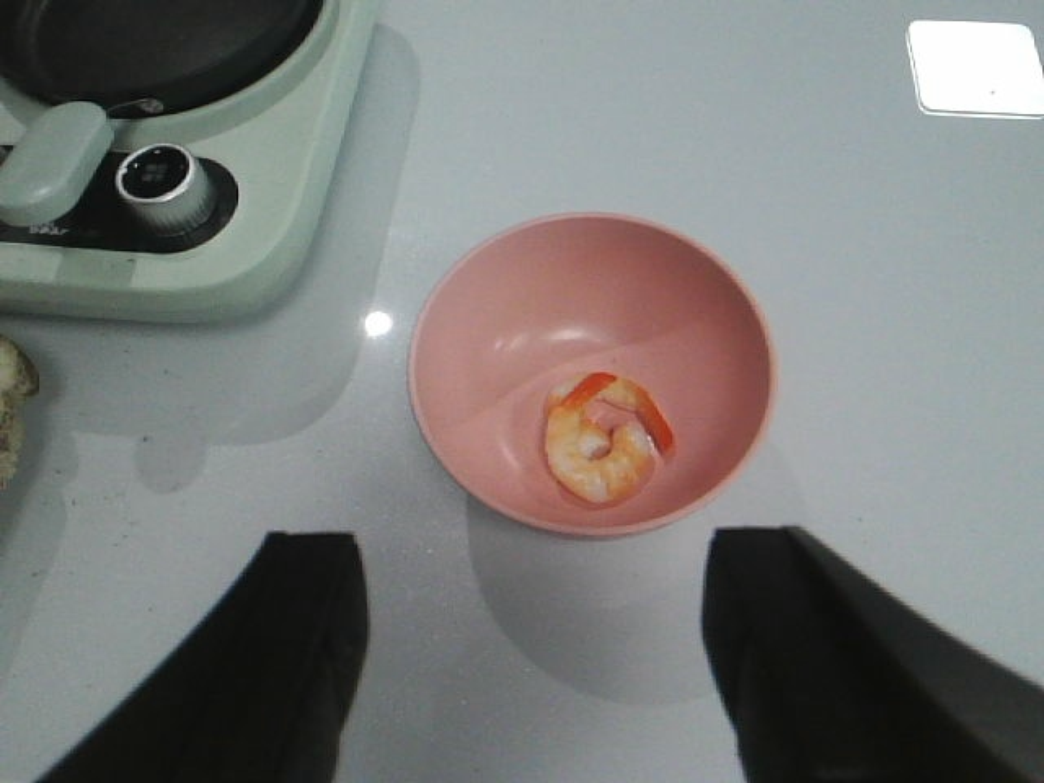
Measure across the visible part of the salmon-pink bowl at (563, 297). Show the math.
Physical size ~ 13.1 cm
Opposite edges: (410, 375), (774, 375)
Apparent size = 774 - 410 = 364 px
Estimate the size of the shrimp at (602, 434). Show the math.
Physical size ~ 5.1 cm
Opposite edges: (577, 382), (632, 493)
Apparent size = sqrt((632 - 577)**2 + (493 - 382)**2) = 124 px
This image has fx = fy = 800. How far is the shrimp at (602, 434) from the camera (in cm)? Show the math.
Depth = focal length * physical size / apparent size = 800 * 5.1 / 124 = 32.9 cm
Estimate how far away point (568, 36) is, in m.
0.46
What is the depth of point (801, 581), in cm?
9.7
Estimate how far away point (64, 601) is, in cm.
32.1
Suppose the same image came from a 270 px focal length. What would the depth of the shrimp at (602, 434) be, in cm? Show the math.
Depth = focal length * physical size / apparent size = 270 * 5.1 / 124 = 11.1 cm
